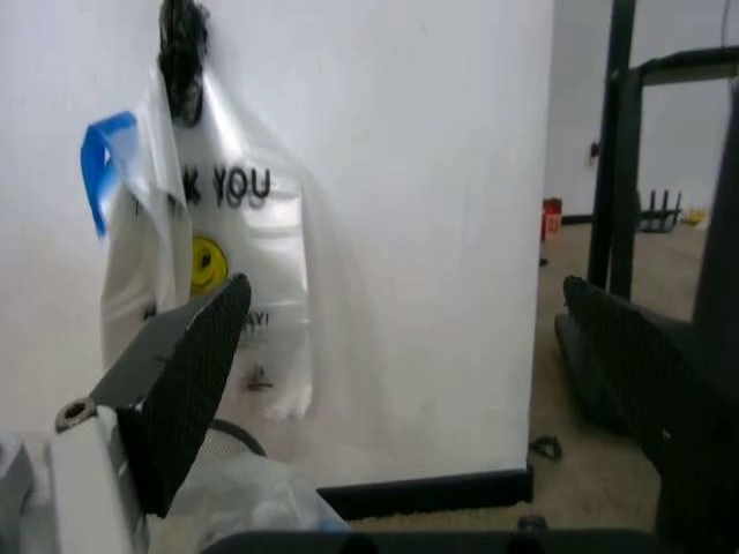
> How far is the wall at [427, 173] located from the spot at [335, 39]?
190mm
> Tell me the distance from the viewpoint to the wall at [427, 173].
552mm
> Tell me the distance from the viewpoint to the spot at [672, 209].
2515mm
> Please determine how far apart the spot at [413, 522] and the spot at [672, 209] are.
2820mm
> the depth at the spot at [315, 169]?
542mm
